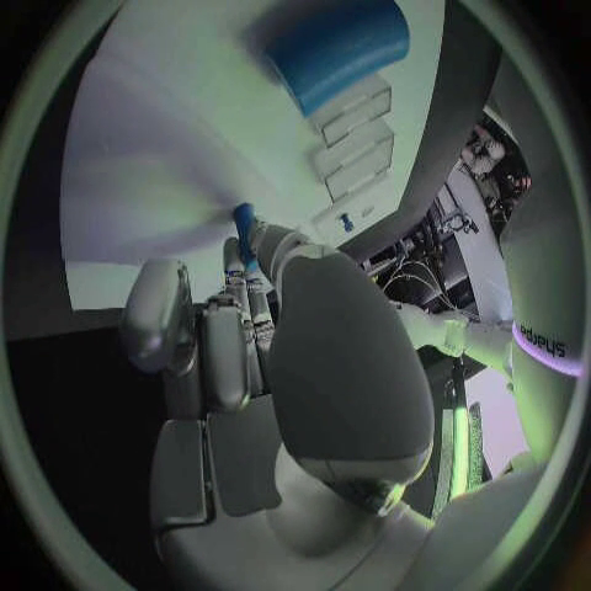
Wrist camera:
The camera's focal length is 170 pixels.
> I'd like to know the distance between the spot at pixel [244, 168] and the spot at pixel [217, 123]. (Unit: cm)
Best guess: 3.6 centimeters.
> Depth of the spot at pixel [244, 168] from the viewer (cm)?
Its depth is about 10.3 centimeters.
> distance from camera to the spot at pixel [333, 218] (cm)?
21.4 centimeters, roughly.
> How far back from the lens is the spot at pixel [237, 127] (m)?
It's roughly 0.075 meters from the lens.
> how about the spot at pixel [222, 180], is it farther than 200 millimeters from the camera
No.
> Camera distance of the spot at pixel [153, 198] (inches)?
Maybe 3.2 inches.
